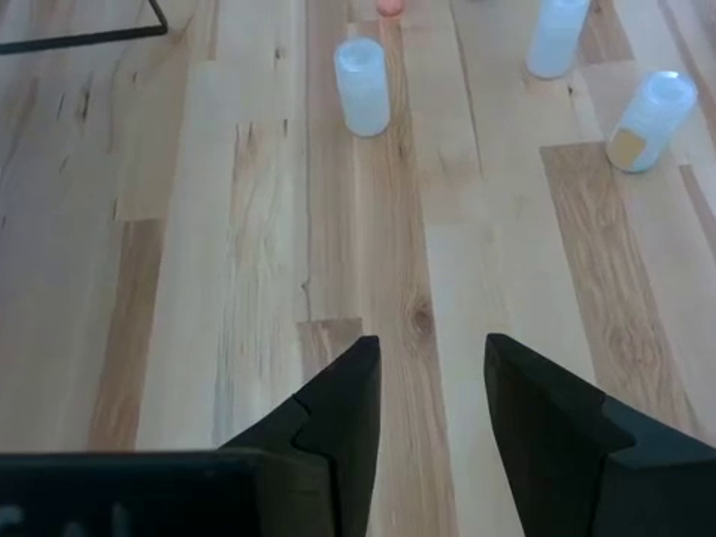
closest to lens, pixel (102, 223) or pixel (230, 388) = Pixel (230, 388).
farther object (pixel (220, 410) | pixel (294, 442)) = Pixel (220, 410).
pixel (478, 127) vs pixel (385, 294) nearer camera = Pixel (385, 294).
pixel (102, 223) to pixel (478, 127) dist = 27.5 cm.
pixel (422, 390) depth (from camera) = 27.3 cm.
line length pixel (385, 294) to pixel (220, 410) = 11.8 cm.
